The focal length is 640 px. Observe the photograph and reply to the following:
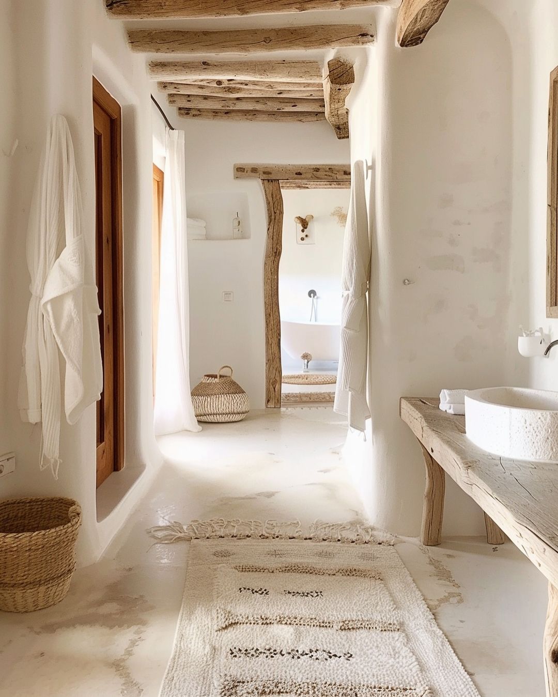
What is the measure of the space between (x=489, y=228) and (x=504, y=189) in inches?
6.5

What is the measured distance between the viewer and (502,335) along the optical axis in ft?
8.80

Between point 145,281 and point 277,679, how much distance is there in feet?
8.02

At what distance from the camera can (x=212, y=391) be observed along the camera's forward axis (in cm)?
515

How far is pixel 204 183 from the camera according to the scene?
5.58 m

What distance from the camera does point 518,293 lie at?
8.52 feet

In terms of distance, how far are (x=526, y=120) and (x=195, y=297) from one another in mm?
3605

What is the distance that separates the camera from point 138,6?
112 inches

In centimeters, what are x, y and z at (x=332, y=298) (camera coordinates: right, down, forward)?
(75, -70, 891)

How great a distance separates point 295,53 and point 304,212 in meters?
5.24

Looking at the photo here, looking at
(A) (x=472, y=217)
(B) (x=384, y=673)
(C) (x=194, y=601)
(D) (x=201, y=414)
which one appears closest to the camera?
(B) (x=384, y=673)

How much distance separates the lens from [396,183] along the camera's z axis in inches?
105

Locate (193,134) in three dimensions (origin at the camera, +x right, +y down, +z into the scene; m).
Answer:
(-0.74, -1.85, 5.51)

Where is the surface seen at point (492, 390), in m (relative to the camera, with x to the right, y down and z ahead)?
(0.69, 0.14, 2.07)

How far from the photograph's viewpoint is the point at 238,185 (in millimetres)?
5605

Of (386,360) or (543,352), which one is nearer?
(543,352)

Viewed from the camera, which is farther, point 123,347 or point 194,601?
point 123,347

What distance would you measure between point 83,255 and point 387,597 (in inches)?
61.5

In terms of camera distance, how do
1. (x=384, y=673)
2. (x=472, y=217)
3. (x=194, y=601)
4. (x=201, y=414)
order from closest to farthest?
(x=384, y=673)
(x=194, y=601)
(x=472, y=217)
(x=201, y=414)

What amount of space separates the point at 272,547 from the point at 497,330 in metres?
1.30

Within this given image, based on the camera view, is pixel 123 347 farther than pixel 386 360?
Yes

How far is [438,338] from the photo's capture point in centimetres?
269

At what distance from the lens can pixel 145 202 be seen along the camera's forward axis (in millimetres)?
3609
